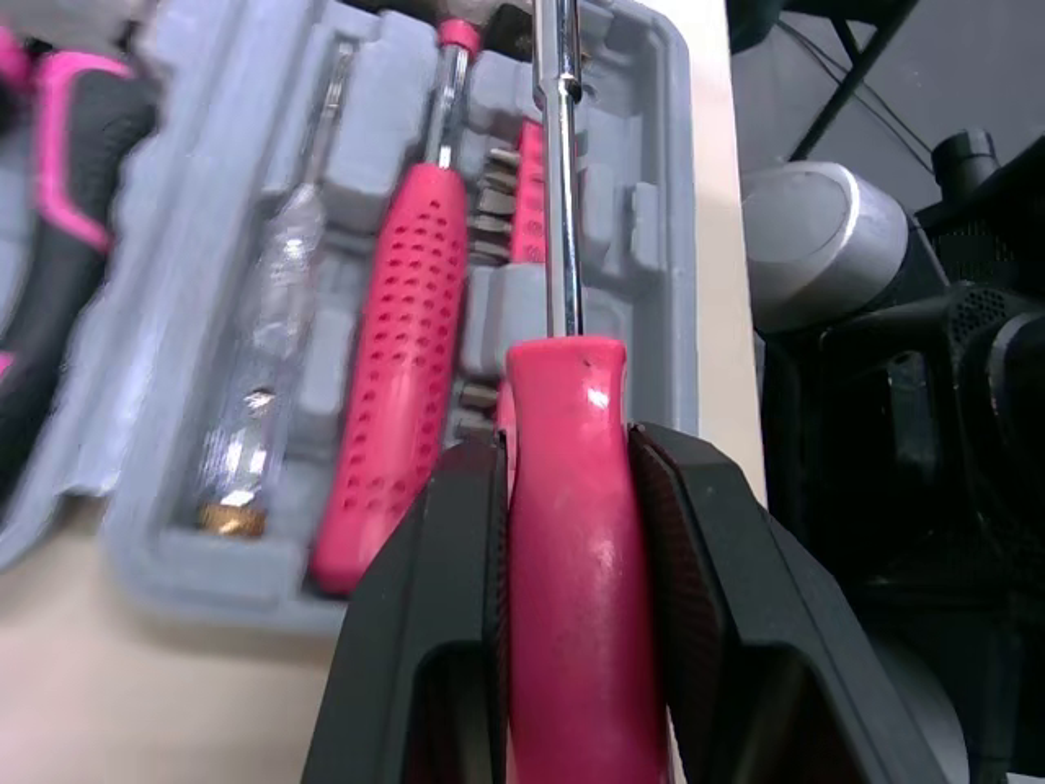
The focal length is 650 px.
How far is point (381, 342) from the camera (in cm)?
14.0
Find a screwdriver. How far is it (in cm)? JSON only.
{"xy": [409, 335], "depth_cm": 13.9}
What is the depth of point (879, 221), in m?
0.303
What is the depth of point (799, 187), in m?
0.316
